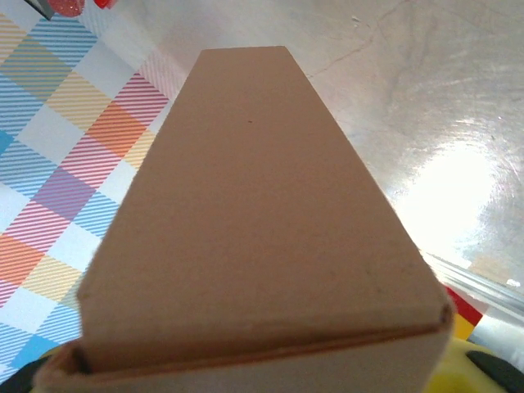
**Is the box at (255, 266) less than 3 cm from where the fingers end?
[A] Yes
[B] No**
[B]

